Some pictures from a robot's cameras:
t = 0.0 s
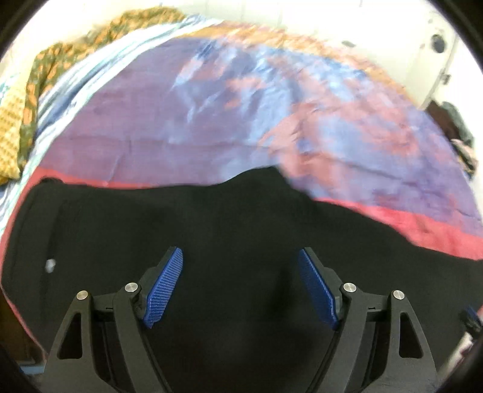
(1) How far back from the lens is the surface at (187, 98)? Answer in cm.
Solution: 26.2 cm
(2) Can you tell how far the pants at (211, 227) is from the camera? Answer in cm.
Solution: 14.6 cm
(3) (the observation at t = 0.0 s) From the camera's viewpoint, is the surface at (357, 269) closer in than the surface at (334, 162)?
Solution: Yes
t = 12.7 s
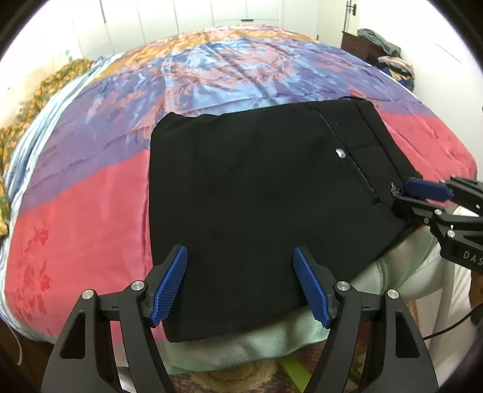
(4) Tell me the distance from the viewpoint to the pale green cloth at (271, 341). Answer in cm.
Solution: 11.4 cm
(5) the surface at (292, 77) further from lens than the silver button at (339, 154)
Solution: Yes
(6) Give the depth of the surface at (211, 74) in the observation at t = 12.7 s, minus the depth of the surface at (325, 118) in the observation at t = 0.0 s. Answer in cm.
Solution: 10.6 cm
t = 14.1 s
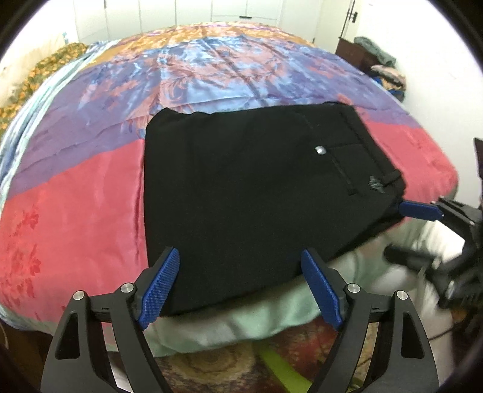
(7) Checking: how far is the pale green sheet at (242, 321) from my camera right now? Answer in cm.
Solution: 13.6 cm
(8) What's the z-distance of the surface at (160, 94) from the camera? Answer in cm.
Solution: 32.0 cm
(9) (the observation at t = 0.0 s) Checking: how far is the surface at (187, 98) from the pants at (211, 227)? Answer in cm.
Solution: 22.7 cm
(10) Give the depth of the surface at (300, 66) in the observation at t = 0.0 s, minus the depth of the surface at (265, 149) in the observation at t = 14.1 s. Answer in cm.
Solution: 21.1 cm
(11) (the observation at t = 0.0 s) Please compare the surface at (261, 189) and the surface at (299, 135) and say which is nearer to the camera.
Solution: The surface at (261, 189)
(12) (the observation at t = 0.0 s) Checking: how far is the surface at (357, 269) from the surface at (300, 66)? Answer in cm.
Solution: 50.1 cm
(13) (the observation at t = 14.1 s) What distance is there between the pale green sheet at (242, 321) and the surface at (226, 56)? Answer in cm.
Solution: 61.3 cm
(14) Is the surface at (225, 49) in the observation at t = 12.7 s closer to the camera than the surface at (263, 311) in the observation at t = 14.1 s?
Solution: No
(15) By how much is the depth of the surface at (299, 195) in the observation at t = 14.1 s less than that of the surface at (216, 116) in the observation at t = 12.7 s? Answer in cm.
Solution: 4.5 cm
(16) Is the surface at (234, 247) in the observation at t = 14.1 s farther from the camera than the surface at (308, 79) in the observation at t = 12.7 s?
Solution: No
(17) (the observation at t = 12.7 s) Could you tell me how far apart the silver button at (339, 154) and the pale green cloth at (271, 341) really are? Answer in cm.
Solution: 17.7 cm
